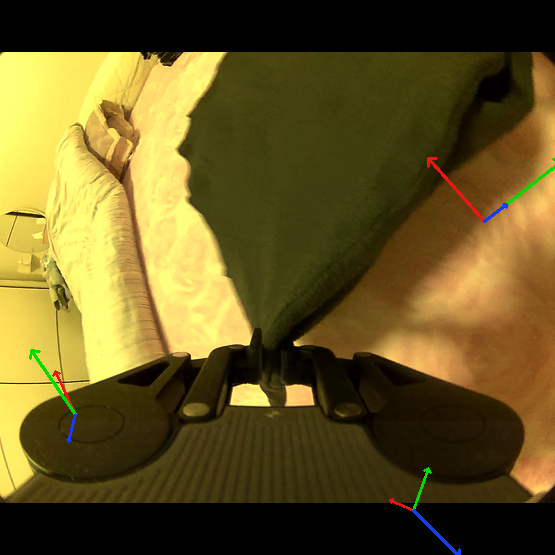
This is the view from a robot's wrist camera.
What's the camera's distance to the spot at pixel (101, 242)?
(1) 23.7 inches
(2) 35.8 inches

1

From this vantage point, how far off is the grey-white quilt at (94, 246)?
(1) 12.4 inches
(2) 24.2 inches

2

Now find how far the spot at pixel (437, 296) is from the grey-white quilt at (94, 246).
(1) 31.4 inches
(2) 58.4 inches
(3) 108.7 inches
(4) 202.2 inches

1

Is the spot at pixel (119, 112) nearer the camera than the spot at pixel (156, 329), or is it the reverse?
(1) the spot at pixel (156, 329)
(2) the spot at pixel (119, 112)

1

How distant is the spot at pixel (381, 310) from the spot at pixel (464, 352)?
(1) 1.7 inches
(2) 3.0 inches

2

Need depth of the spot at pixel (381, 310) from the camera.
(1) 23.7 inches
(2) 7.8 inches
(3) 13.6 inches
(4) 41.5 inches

2

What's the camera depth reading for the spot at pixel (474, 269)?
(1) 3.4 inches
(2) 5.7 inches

2

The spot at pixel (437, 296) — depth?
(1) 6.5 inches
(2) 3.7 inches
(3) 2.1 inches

1

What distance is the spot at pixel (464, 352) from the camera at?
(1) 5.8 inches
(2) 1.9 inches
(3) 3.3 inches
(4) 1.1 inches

1

